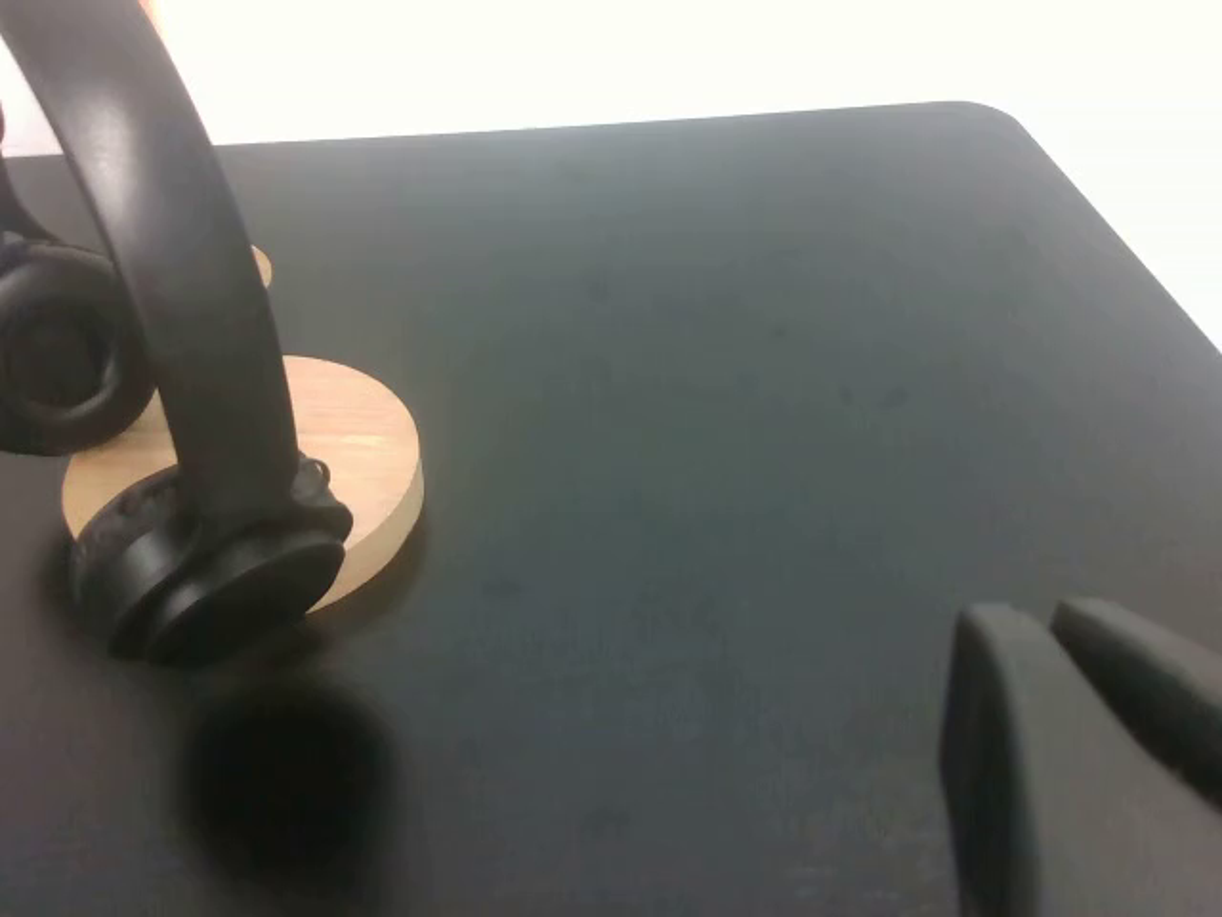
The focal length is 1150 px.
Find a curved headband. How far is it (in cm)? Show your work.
Position in the image: (100, 71)
Endpoints: (115, 265), (239, 216)
Apparent span = √((239 − 115)² + (265 − 216)²) = 133 px
Physical span ≈ 2.9 cm
Distance = focal length × physical span / apparent span = 1150 × 2.9 / 133 = 25.1 cm
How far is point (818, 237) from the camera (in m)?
0.554
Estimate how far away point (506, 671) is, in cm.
35.3
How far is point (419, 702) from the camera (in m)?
0.343
